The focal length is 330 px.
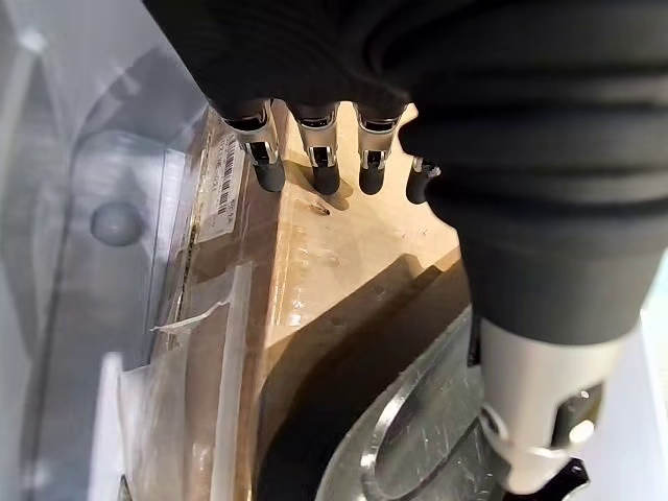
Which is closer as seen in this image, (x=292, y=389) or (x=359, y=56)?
(x=359, y=56)

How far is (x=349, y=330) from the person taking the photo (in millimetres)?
178

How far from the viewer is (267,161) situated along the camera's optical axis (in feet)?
0.483

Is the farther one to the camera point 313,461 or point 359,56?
point 313,461

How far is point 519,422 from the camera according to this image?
78 millimetres

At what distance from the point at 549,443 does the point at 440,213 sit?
6.1 centimetres

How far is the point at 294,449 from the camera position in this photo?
13.4cm

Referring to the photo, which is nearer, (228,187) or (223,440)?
(223,440)

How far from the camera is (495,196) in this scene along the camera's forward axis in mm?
56

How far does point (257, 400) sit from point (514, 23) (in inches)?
5.90

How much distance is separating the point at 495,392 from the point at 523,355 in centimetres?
1.6

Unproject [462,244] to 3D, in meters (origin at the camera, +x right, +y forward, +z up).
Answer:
(0.025, 0.068, 0.005)

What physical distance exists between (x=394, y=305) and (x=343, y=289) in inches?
1.45

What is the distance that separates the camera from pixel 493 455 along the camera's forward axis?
3.61 inches

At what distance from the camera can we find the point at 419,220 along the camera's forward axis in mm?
235

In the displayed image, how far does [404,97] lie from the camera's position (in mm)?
70

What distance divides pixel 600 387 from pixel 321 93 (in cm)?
9.4

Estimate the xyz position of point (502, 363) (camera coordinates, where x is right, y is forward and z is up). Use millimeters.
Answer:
(36, 73, -21)

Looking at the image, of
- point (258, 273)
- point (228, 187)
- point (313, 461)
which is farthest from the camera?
point (228, 187)

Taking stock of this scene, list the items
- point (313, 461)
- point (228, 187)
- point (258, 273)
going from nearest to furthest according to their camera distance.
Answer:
point (313, 461)
point (258, 273)
point (228, 187)

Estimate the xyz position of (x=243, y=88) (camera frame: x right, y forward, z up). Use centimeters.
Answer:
(-2.6, 8.9, 4.9)

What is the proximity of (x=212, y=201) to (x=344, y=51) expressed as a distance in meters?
0.218

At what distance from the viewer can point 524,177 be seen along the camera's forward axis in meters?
0.052
